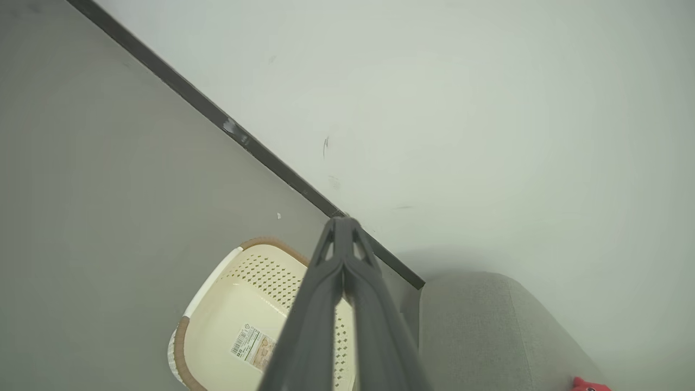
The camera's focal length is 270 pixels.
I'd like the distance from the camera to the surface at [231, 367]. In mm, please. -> 421 mm
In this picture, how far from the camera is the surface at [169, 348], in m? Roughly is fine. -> 0.36 m
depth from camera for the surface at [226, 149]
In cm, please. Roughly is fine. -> 64 cm
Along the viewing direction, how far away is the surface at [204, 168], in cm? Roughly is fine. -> 58 cm
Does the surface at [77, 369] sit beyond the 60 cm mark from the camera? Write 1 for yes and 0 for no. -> 0
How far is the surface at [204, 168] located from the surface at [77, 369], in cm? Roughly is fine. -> 39 cm
